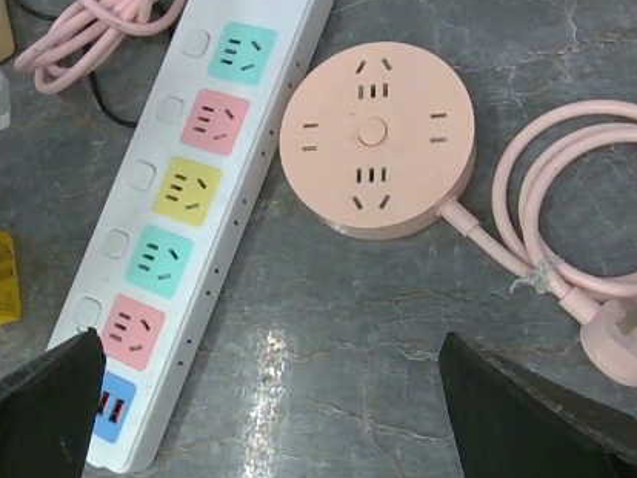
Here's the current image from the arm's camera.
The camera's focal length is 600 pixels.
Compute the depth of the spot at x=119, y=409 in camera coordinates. about 31.5 cm
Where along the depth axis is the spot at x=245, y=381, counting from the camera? about 33.2 cm
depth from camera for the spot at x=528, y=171 about 31.1 cm
